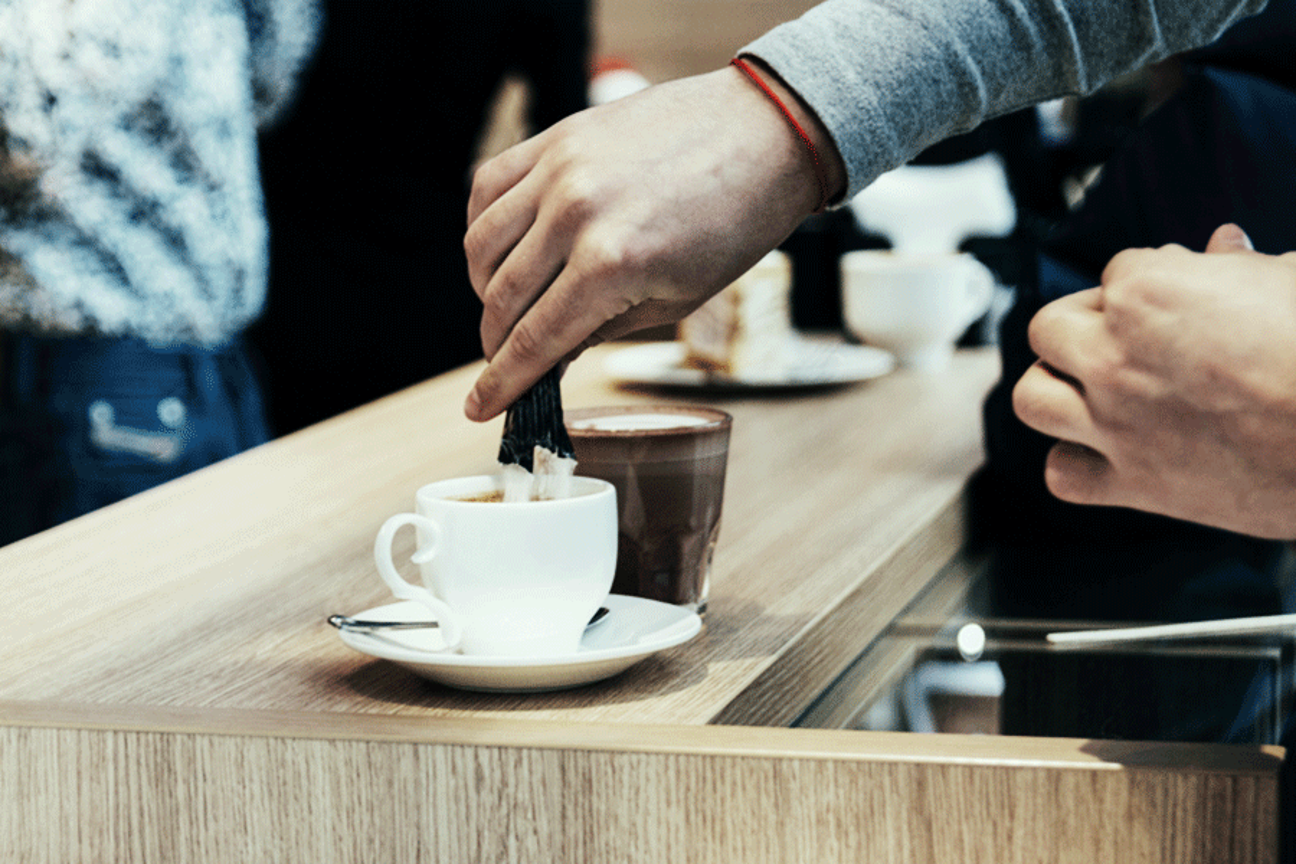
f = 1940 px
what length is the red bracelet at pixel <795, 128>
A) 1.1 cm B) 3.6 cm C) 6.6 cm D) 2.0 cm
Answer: C)
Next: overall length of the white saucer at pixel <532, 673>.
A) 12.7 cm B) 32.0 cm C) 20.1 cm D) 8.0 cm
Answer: A)
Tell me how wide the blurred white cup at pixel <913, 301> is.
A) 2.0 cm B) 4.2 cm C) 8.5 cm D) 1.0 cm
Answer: C)
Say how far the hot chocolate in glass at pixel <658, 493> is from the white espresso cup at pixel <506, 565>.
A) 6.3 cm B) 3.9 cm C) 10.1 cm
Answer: C)
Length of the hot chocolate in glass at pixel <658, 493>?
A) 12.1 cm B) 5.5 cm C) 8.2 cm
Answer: C)
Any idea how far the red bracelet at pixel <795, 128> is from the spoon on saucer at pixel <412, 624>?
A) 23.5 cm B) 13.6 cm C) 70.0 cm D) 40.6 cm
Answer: A)
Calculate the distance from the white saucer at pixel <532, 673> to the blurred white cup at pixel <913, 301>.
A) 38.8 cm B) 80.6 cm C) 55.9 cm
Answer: B)
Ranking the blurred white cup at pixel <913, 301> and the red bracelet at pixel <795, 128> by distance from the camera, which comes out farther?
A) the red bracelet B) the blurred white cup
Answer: B)
